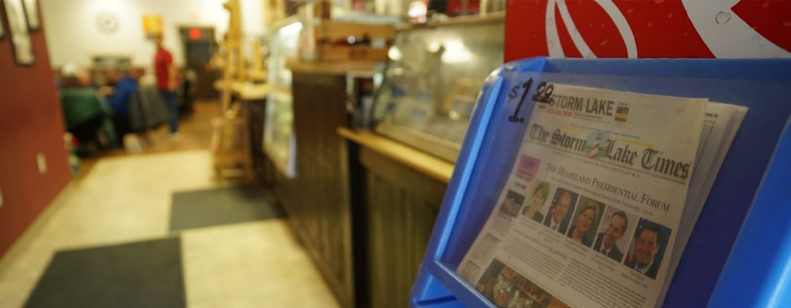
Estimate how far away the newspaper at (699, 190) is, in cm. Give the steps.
Edge pixels: (745, 107), (656, 307)
Actual span ≈ 27.2 cm
Span in pixels = √((745 - 656)² + (307 - 107)²) = 219 px
Focal length ≈ 460 px
Depth = focal length × actual span / span in pixels = 460 × 27.2 / 219 = 57.1 cm
